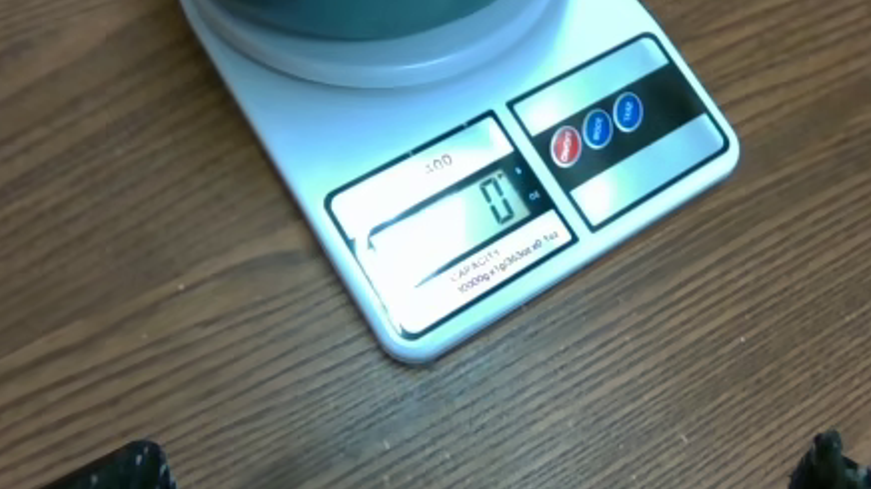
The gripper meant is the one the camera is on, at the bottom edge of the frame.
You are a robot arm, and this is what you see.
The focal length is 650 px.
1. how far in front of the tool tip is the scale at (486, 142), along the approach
That'd be 14.9 centimeters.
